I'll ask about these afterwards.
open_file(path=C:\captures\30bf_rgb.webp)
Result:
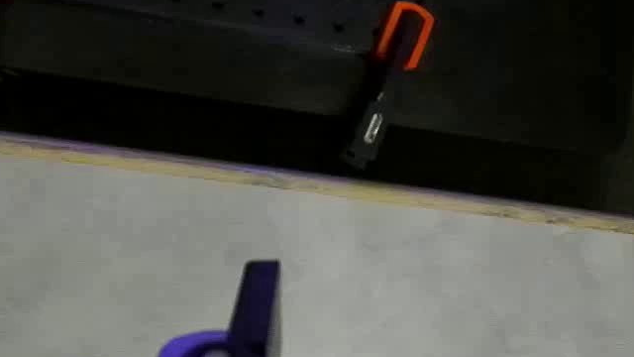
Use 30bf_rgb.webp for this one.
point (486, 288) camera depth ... 47.5cm.
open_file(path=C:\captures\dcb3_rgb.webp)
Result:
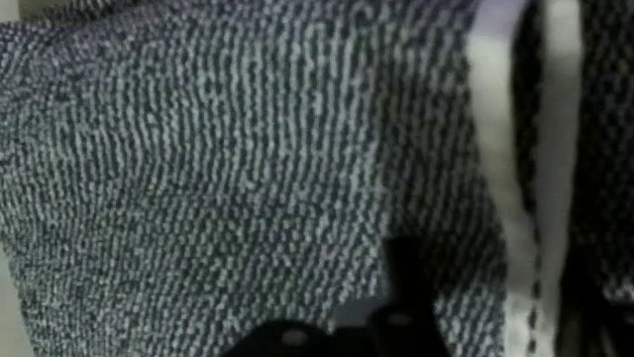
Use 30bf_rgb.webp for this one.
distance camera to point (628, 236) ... 49.3cm.
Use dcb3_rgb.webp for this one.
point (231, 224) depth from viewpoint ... 17.8cm.
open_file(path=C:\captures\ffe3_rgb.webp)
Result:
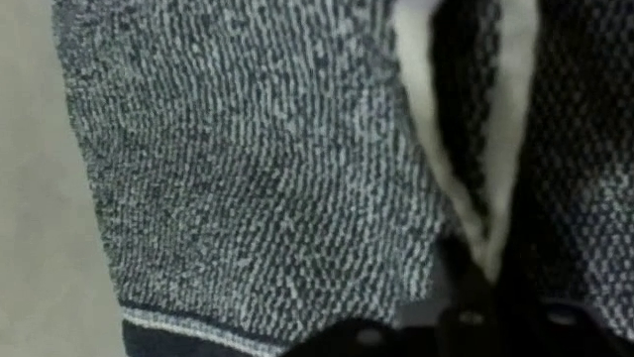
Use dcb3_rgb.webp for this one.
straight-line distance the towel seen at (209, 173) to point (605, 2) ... 9.5cm.
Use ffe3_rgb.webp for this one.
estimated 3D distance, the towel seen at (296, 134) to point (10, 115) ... 21.6cm.
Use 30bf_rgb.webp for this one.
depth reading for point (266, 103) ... 47.1cm.
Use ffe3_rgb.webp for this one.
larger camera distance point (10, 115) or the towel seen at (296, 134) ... Point (10, 115).
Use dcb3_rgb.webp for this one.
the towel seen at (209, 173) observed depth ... 17.5cm.
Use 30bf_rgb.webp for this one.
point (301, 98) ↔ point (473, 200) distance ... 13.1cm.
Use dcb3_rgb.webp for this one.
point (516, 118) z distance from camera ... 13.3cm.
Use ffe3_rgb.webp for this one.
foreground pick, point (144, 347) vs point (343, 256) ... Point (343, 256).
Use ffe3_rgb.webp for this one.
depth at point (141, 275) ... 26.0cm.
